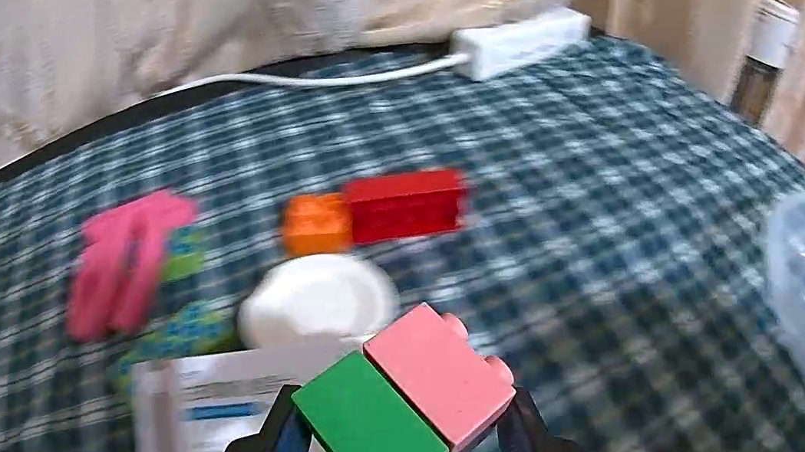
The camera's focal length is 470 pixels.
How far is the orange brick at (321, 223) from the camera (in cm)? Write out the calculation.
Actual size: about 3.8 cm
Edges: (280, 228), (350, 220)
Size in the image = sqrt((350 - 280)^2 + (228 - 220)^2) = 70 px
Depth = focal length * actual size / size in the image = 470 * 3.8 / 70 = 25.5 cm
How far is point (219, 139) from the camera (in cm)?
34.9
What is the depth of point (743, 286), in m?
0.23
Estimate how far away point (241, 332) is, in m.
0.23
